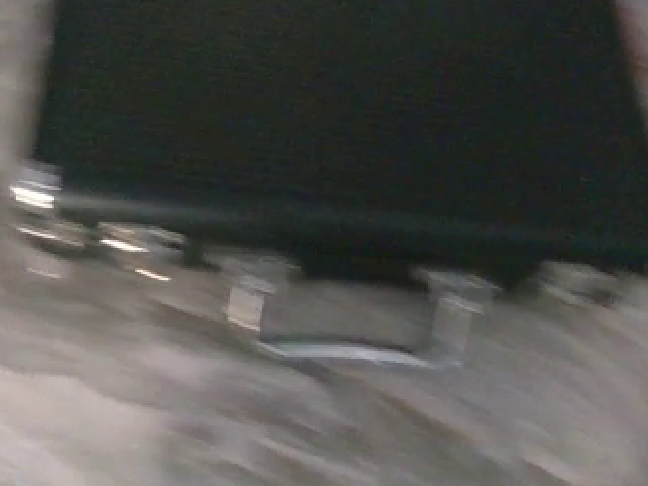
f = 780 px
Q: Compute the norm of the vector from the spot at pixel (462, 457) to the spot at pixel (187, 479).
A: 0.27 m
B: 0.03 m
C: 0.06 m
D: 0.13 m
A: D: 0.13 m
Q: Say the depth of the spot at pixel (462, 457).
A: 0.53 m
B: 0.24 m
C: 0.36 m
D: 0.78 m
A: C: 0.36 m
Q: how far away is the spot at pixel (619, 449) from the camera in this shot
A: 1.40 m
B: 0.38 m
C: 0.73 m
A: B: 0.38 m
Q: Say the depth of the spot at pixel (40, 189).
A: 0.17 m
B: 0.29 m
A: B: 0.29 m
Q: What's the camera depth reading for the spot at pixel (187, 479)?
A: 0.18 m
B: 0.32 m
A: B: 0.32 m
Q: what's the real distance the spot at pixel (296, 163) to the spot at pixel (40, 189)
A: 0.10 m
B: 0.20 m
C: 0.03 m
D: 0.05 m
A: A: 0.10 m
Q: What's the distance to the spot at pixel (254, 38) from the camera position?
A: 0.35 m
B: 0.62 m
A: A: 0.35 m
